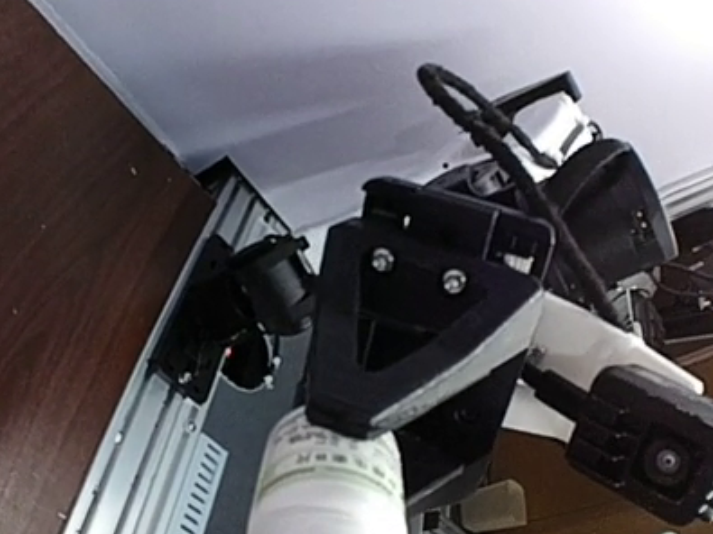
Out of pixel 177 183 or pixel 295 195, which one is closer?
pixel 177 183

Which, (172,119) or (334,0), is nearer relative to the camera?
(334,0)

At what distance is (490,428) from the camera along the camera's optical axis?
18.0 cm

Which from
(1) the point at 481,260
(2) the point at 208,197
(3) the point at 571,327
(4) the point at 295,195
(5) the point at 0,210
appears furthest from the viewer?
(4) the point at 295,195

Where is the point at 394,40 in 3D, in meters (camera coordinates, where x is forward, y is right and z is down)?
(0.621, 0.043, -0.242)

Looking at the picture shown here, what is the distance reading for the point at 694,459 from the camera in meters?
0.15

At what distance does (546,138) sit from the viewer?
17.03 inches

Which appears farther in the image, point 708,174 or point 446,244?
point 708,174

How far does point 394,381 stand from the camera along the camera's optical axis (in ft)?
0.42

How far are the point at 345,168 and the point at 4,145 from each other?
39.6cm

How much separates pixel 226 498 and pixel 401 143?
43.6cm

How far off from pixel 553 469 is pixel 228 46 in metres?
2.66

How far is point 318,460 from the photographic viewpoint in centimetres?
11.0

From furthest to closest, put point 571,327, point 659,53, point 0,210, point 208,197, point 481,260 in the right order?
point 208,197, point 659,53, point 0,210, point 571,327, point 481,260

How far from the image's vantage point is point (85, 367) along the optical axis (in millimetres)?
471

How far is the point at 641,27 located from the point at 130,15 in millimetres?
566

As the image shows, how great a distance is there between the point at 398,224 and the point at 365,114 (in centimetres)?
51.3

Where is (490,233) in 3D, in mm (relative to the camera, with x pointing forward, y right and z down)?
(185, 41, -10)

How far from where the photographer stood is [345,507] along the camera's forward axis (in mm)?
98

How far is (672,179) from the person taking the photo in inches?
26.69

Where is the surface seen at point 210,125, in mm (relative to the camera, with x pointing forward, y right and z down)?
(710, -176, -173)

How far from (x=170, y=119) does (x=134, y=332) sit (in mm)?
301

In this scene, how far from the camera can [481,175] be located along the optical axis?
32.3cm
